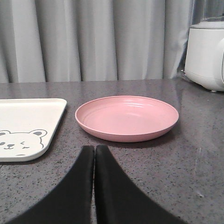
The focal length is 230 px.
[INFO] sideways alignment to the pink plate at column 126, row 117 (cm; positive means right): +6.9
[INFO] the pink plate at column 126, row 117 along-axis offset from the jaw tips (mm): 342
